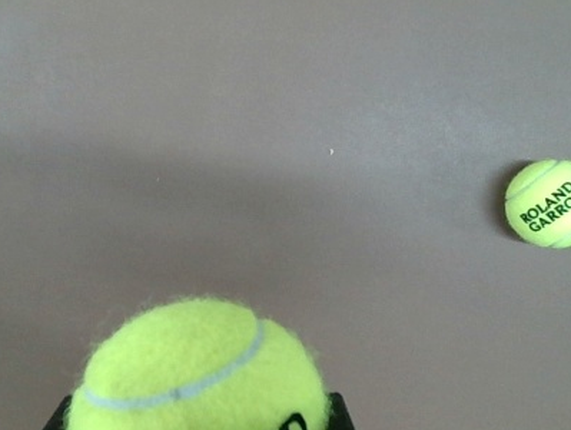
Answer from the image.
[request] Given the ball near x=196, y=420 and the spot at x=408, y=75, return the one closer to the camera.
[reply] The ball near x=196, y=420
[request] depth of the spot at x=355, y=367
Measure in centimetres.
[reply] Around 50.6 cm
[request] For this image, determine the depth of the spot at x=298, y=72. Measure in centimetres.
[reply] Around 48.7 cm
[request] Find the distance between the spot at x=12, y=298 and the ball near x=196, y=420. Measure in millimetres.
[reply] Around 491 mm
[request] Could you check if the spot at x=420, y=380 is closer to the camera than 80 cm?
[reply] Yep
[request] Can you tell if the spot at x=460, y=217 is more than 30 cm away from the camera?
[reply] Yep
